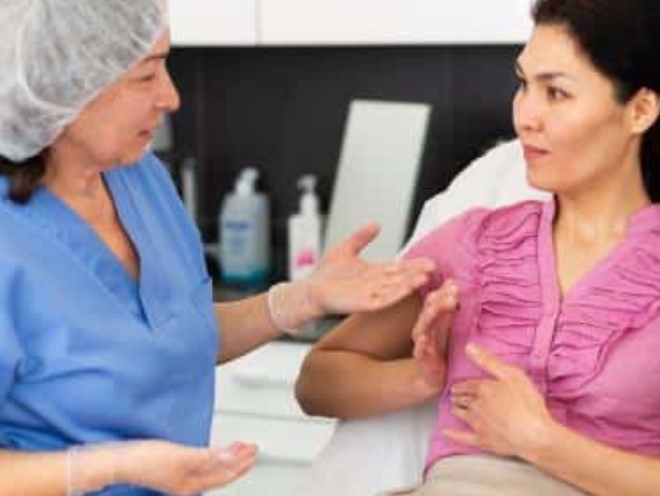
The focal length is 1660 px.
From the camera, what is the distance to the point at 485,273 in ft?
6.21

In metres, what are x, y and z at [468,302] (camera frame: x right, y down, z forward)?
(0.16, 0.06, 1.89)

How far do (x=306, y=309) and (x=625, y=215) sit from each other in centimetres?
39

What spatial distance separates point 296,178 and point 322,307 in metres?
1.29

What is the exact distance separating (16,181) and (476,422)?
53cm

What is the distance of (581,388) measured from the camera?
1757 millimetres

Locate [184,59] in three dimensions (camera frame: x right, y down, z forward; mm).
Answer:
(-287, -372, 3300)

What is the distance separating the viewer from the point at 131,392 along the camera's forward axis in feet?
5.54

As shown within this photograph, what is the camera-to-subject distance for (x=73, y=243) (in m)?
1.70

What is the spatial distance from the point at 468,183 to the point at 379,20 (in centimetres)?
71

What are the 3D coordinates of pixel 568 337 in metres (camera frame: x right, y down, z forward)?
(0.26, 0.10, 1.79)

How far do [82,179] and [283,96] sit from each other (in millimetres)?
1506

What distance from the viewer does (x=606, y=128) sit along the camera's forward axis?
180 cm

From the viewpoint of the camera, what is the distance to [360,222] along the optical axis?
2.93 metres

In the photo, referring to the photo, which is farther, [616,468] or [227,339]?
[227,339]

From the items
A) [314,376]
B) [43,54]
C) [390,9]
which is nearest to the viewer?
[43,54]

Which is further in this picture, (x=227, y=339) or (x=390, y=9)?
(x=390, y=9)

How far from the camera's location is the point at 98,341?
1.66 meters

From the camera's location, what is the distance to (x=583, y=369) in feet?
5.78

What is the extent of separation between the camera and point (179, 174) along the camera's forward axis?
3275 millimetres

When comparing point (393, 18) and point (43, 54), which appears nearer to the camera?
point (43, 54)

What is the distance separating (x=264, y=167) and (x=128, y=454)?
1.73 metres

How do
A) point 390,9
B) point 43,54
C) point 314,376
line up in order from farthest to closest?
point 390,9 → point 314,376 → point 43,54
